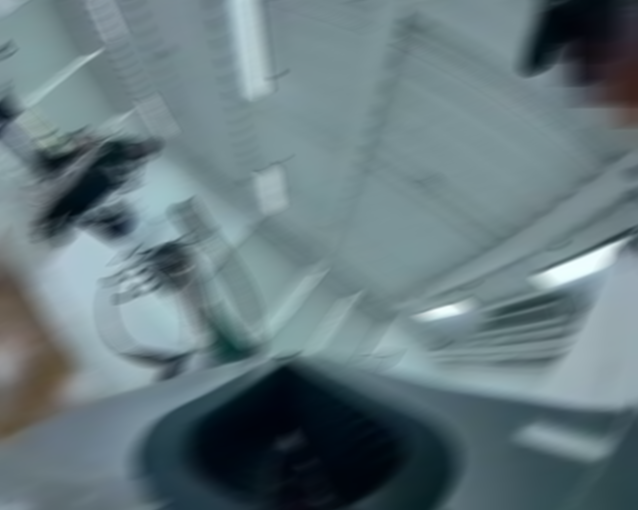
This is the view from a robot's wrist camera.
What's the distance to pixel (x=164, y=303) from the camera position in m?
About 2.10 m from the camera.
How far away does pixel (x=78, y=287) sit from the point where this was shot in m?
Estimated at 1.73 m.
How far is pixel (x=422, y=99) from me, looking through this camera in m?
1.79 m or so.
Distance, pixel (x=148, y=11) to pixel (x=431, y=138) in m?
Straight line: 3.93 m.
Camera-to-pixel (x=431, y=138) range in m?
Pixel (x=431, y=138) sits about 2.05 m away.
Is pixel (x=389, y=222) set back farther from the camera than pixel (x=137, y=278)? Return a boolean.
True
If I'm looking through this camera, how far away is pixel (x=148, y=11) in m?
It's roughly 2.21 m from the lens.
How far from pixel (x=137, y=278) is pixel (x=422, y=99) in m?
I get 2.69 m.
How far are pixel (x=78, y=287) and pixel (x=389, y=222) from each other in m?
Just about 3.46 m.
